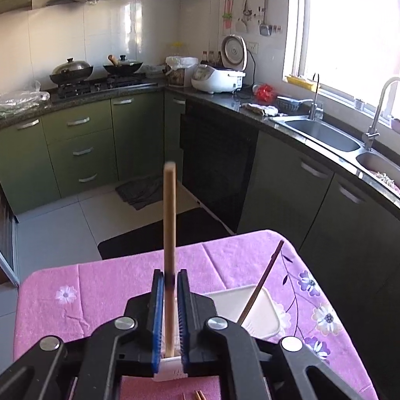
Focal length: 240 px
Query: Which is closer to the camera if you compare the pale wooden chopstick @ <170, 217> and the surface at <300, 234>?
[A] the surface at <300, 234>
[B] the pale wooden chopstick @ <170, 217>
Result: B
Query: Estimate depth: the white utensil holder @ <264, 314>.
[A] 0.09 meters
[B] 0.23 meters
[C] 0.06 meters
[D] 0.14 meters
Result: B
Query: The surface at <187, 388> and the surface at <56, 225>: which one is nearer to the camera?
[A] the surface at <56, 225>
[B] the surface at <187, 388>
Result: B
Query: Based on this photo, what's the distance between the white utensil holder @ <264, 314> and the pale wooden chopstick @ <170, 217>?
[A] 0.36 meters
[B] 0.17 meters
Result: B
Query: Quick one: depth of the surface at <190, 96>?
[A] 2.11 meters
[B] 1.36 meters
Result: B
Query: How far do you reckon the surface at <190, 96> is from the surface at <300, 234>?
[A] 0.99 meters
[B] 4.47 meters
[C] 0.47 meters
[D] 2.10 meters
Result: A
